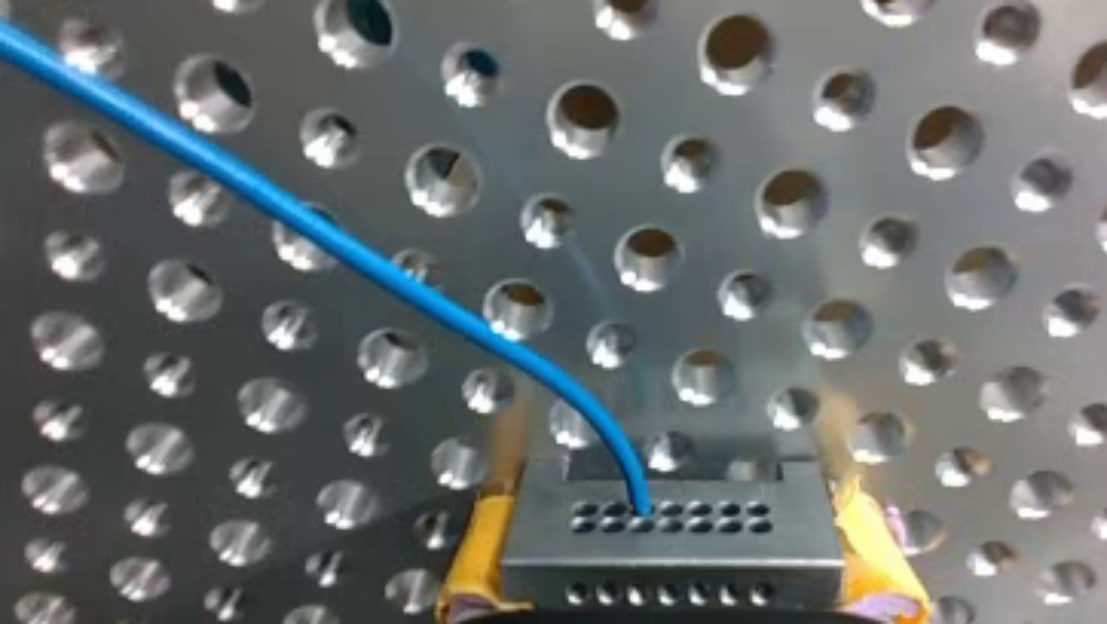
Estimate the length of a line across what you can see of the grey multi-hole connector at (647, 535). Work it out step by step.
Physical size ≈ 4.1 cm
Edge pixels: (509, 535), (836, 535)
Apparent size = 836 − 509 = 327 px
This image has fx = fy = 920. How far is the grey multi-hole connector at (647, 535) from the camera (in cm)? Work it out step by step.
Distance = focal length × physical size ÷ apparent size = 920 × 4.1 ÷ 327 = 11.5 cm
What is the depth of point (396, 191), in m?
0.119
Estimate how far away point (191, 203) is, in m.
0.120
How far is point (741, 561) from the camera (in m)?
0.111
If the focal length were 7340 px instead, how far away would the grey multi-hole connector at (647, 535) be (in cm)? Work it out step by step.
Distance = focal length × physical size ÷ apparent size = 7340 × 4.1 ÷ 327 = 92.0 cm
